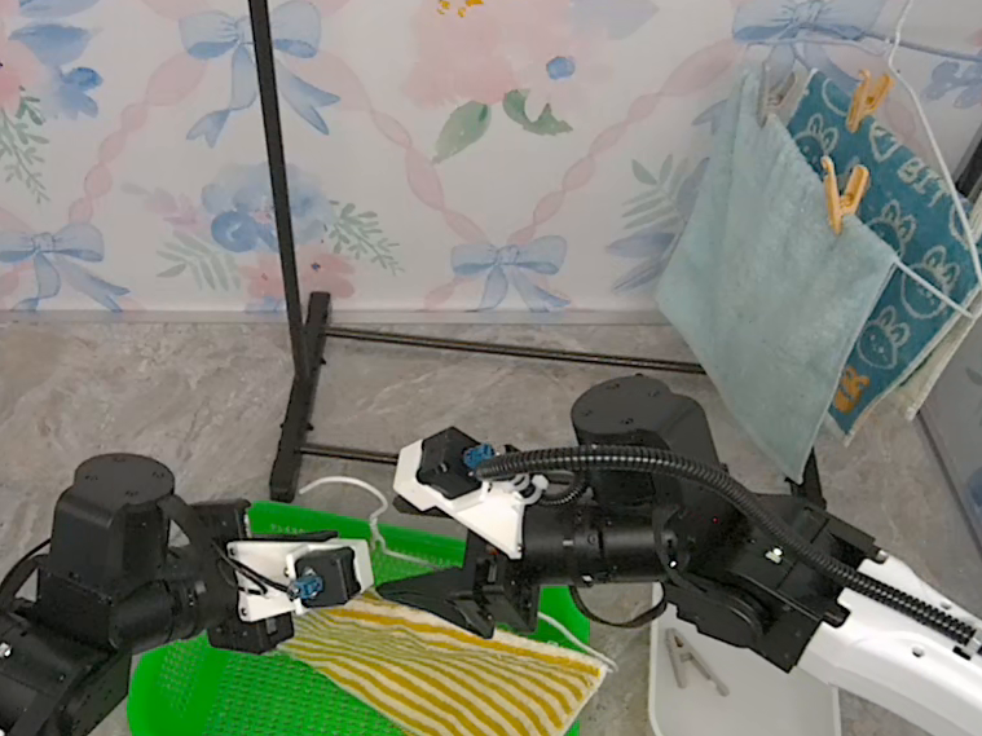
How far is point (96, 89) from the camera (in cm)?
102.6
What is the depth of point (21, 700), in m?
0.502
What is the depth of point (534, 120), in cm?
106.3
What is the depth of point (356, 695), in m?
0.894
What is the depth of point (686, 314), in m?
1.093
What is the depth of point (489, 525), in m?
0.575
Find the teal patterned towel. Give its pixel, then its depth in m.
(870, 158), 0.853 m
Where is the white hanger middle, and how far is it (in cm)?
(943, 155), 70.2 cm
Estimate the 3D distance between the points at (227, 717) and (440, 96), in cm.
67.5
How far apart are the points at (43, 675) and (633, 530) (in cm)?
33.7
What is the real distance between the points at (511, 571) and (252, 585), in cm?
16.8
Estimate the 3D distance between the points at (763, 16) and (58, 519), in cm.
84.8
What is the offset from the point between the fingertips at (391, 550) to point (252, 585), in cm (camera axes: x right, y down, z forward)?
-9.1, 1.7, -4.0
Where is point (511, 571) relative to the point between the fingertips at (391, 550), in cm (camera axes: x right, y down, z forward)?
7.2, 0.2, -7.7
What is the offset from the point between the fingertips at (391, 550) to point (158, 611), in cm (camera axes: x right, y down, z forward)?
-14.3, 2.6, -8.0
